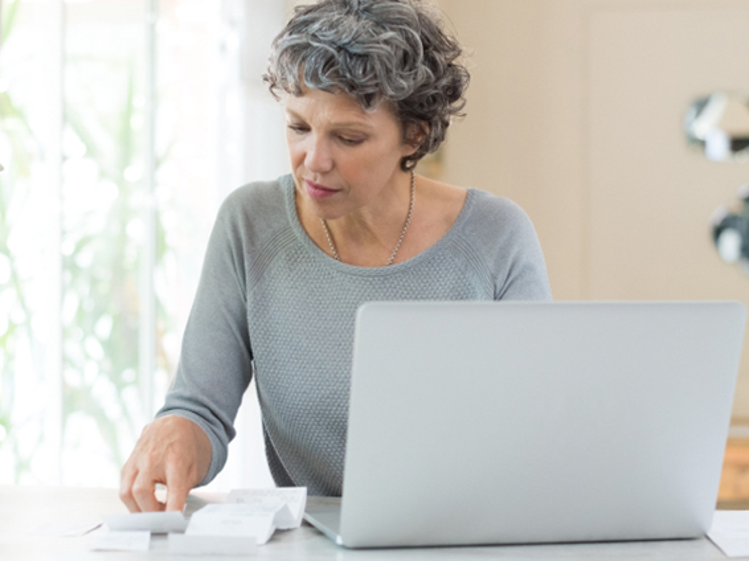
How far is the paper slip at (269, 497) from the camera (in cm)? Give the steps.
Edges: (226, 500), (306, 500)
Actual size ≈ 8.1 cm
Size in the image = 306 − 226 = 80 px
Focal length ≈ 2260 px
Distance = focal length × actual size / size in the image = 2260 × 8.1 / 80 = 228.8 cm
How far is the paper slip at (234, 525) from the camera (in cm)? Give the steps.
Edges: (188, 522), (276, 525)
Actual size ≈ 8.6 cm
Size in the image = √((276 − 188)² + (525 − 522)²) = 88 px
Distance = focal length × actual size / size in the image = 2260 × 8.6 / 88 = 220.9 cm
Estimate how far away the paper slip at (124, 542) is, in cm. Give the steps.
Edges: (91, 542), (150, 542)
Actual size ≈ 5.6 cm
Size in the image = 150 − 91 = 59 px
Distance = focal length × actual size / size in the image = 2260 × 5.6 / 59 = 214.5 cm
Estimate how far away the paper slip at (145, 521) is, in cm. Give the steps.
Edges: (103, 522), (187, 522)
Actual size ≈ 8.1 cm
Size in the image = 187 − 103 = 84 px
Distance = focal length × actual size / size in the image = 2260 × 8.1 / 84 = 217.9 cm
